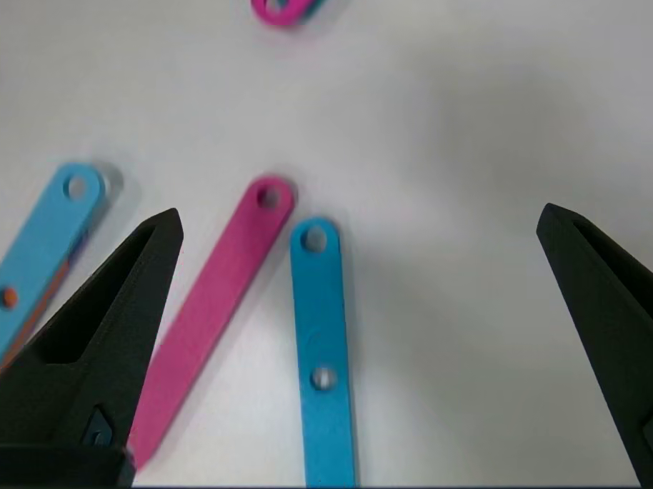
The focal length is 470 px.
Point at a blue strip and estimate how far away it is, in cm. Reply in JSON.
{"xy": [325, 405], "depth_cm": 16.8}
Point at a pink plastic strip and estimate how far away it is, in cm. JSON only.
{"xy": [283, 13], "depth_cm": 17.0}
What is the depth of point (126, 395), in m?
0.09
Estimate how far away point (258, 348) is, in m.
0.18
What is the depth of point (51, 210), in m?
0.17
